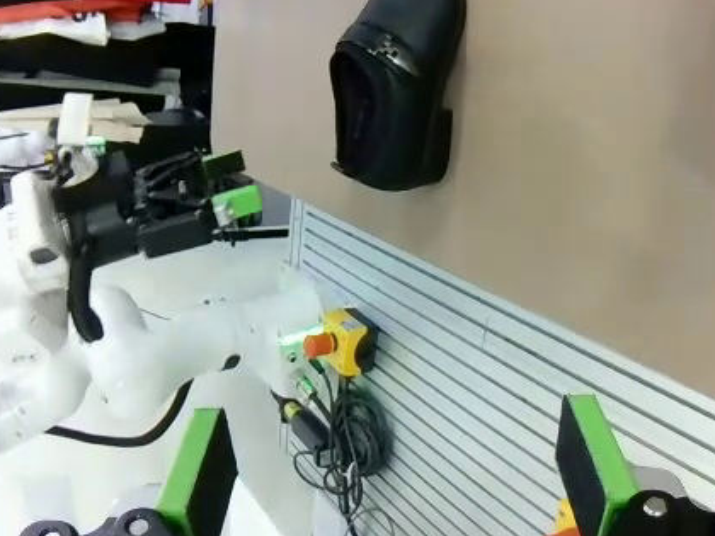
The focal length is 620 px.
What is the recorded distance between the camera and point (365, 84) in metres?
0.52

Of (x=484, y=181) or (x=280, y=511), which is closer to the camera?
(x=484, y=181)

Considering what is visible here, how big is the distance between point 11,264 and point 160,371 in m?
0.44

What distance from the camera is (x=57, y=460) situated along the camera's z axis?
1.24 meters

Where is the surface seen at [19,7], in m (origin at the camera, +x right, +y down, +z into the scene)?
(-1.036, -0.772, 1.570)

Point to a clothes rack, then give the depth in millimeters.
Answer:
(62, 5), 1645 millimeters

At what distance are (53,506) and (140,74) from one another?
1.39m

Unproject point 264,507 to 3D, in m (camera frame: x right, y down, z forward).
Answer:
(-0.193, 0.494, 1.204)

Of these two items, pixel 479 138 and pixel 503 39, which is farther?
pixel 479 138

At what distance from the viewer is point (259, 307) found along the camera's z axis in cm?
101.4

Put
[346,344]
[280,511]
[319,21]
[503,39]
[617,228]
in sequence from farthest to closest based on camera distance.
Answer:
1. [280,511]
2. [346,344]
3. [319,21]
4. [503,39]
5. [617,228]

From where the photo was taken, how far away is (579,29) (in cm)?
41.7

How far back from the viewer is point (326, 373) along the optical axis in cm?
101.2

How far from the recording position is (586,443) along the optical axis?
11.7 centimetres

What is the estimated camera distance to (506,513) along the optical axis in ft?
2.41

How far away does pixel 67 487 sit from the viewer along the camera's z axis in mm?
1217

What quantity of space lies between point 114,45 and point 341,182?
149.8cm

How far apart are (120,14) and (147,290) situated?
1.05 metres
